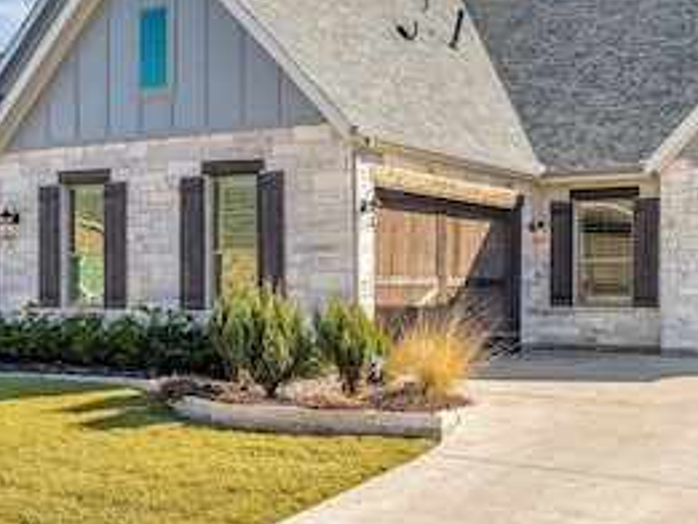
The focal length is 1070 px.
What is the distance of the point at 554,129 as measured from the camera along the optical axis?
18.4 m

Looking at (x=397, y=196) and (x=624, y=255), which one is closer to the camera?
(x=397, y=196)

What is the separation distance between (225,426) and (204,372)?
10.8ft

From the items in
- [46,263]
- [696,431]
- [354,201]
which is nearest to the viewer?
[696,431]

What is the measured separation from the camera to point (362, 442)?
9327 mm

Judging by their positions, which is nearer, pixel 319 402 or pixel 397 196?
pixel 319 402

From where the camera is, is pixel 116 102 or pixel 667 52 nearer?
pixel 116 102

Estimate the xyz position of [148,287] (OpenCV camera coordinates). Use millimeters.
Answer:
(-2812, 364, 15256)

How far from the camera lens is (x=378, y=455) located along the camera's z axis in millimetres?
8897

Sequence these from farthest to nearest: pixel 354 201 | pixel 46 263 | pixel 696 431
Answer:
pixel 46 263 → pixel 354 201 → pixel 696 431

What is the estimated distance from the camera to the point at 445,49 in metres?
19.2

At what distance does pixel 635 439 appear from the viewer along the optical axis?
9257 millimetres

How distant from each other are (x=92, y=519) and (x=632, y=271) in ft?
38.8

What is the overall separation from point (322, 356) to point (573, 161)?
766 cm

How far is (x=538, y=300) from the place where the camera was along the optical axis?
17909mm

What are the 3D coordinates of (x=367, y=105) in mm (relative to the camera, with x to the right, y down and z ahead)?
(254, -2015, 13876)

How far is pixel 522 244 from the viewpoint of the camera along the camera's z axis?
58.3 ft

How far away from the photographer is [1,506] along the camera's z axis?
26.0 ft

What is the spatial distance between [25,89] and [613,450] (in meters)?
11.1

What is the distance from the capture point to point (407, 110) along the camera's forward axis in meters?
15.0

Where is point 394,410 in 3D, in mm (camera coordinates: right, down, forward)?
(438, 1410, 10113)

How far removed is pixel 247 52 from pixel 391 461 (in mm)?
7336

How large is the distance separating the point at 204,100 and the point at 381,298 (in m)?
3.65
